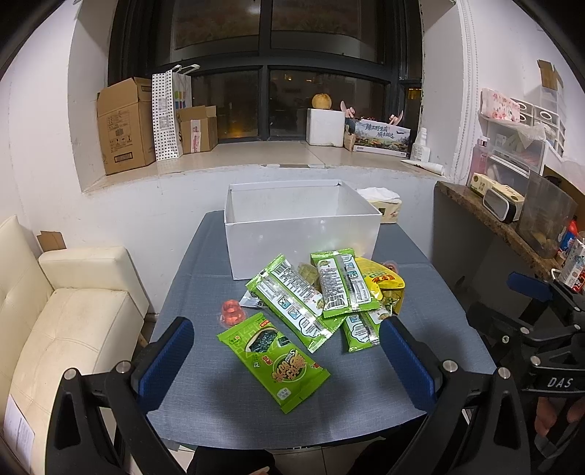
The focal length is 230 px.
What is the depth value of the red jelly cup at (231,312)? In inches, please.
That's 12.7 inches.
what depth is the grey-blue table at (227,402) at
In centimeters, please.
Depth: 23.1 centimeters.
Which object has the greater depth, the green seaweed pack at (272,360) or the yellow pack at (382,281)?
The yellow pack, it's more distant.
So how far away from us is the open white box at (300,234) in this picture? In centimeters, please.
Depth: 38.2 centimeters.
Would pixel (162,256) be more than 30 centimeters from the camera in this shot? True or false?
True
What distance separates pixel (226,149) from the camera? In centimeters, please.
It's about 88.8 centimeters away.
